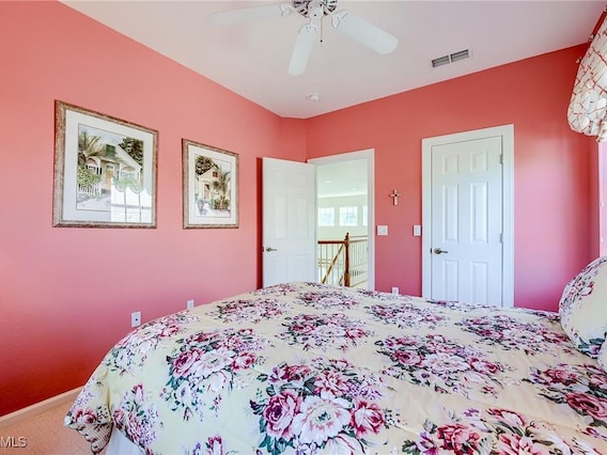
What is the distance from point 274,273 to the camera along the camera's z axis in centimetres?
349

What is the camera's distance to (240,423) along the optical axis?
80 cm

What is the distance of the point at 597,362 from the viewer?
91cm

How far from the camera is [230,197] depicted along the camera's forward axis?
125 inches

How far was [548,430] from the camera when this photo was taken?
0.63m

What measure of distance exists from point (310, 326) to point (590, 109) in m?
2.05

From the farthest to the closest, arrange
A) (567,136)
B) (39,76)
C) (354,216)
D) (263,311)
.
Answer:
(354,216) > (567,136) > (39,76) > (263,311)

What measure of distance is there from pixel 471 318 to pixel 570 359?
0.44 m

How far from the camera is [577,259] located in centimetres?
246

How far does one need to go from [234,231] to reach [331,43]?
200cm

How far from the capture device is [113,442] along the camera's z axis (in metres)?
1.22

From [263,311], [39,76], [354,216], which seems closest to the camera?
[263,311]

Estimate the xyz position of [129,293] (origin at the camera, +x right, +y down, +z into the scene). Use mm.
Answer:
(-1371, 518, 2289)

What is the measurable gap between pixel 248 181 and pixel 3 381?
2.52m

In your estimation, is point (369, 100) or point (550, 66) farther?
point (369, 100)

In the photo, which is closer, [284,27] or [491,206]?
[284,27]

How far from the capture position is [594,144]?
7.55ft

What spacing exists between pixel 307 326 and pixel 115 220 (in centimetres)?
177

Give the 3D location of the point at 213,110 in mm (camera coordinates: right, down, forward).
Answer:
(-927, -1194, 2993)

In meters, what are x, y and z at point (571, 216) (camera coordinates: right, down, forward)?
(2.18, -0.09, 2.48)

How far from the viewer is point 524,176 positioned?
267 centimetres

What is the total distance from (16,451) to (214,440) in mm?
1526

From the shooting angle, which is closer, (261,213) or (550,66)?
(550,66)
